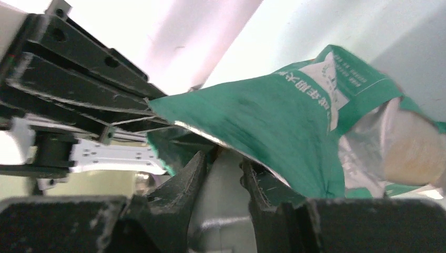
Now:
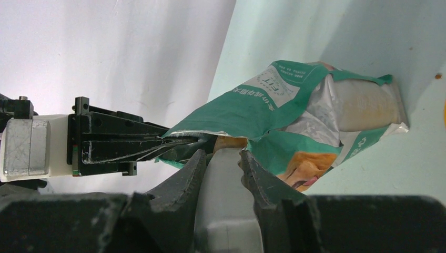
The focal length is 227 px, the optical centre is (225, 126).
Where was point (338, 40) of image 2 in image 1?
[409, 49]
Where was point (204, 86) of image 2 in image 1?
[224, 39]
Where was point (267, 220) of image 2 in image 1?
on the gripper
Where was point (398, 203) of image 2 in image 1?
on the gripper
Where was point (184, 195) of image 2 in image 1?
on the gripper
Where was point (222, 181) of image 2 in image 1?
moved
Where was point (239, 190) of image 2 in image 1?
moved
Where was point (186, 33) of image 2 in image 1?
out of view
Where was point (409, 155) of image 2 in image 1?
hidden
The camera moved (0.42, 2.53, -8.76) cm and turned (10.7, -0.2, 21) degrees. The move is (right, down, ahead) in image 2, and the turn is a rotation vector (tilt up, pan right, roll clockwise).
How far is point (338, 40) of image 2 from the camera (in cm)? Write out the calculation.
In image 1: (409, 49)
Lens distortion: small
With the camera's turn undone = (409, 49) rotated by (-10.7, 0.2, -21) degrees = (368, 37)
Shift in x = 368 - 338 = 30 px
Pixels from centre = 368 - 225 = 143 px
Depth = (focal length * move right - pixels from centre * move ahead) / shift = (227 * 0.42 - 143 * (-8.76)) / 30 = (95.34 - (-1252.68)) / 30 = 1348.02 / 30 = 44.9 cm
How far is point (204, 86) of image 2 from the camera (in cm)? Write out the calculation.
In image 1: (224, 39)
Lens distortion: small
With the camera's turn undone = (224, 39) rotated by (-10.7, 0.2, -21) degrees = (203, 90)
Shift in y = 90 - 86 = 4 px, too small to triangulate
Depth ≈ 86.1 cm
